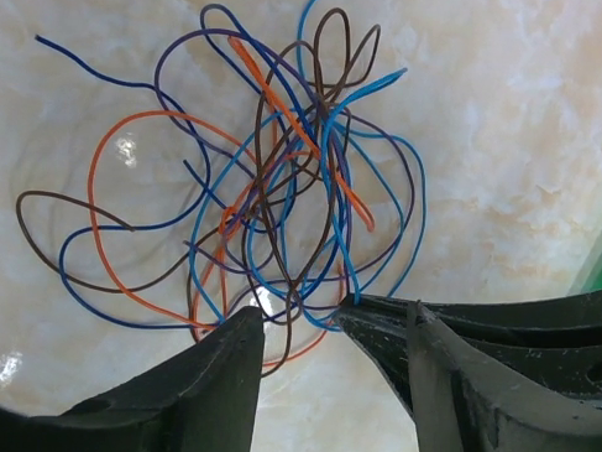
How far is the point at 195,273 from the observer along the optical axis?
0.818 ft

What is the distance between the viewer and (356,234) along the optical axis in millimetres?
283

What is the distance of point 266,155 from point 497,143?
15.9 centimetres

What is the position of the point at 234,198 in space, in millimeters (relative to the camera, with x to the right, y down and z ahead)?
(-34, -14, 250)

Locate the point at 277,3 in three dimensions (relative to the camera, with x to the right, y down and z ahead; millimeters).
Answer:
(-11, -108, 242)

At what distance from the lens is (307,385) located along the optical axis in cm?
28.9

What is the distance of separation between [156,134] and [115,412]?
18.1 centimetres

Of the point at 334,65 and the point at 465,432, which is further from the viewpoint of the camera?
the point at 334,65

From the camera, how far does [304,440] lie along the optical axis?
0.968ft

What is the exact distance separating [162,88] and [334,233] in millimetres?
116

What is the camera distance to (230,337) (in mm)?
113

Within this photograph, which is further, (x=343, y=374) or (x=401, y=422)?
(x=401, y=422)

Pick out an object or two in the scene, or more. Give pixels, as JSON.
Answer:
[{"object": "cables", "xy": [276, 180]}]

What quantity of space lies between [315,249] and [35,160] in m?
0.14

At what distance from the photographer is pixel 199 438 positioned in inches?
3.13

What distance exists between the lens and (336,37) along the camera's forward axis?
257mm

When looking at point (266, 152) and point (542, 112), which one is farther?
point (542, 112)

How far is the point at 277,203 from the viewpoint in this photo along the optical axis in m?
0.26
